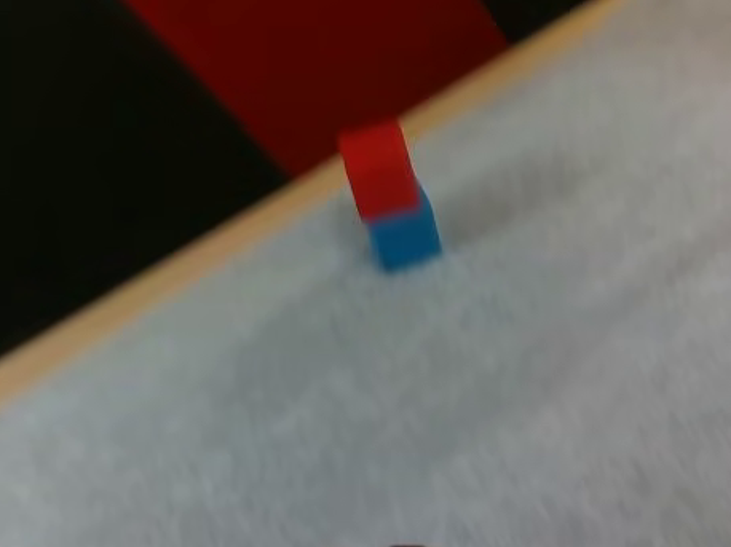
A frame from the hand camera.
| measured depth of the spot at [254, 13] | 951 mm |
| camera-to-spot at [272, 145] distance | 1035 mm |
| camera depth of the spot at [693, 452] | 469 mm |
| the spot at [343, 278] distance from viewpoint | 617 mm |
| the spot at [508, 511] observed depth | 467 mm |
